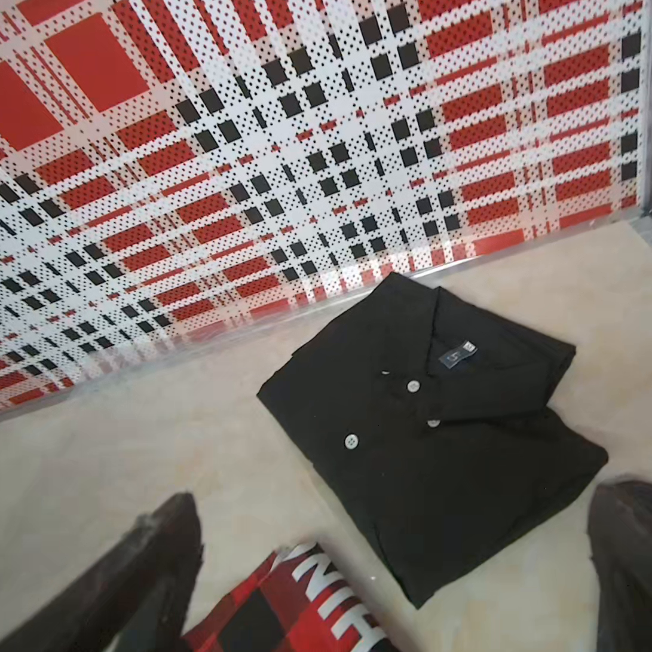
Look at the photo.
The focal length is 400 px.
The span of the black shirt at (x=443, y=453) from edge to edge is 23.8 centimeters.
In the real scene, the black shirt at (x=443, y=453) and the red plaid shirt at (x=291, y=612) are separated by 15.6 centimeters, point to point.
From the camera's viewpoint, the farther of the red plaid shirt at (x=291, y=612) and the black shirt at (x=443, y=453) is the black shirt.
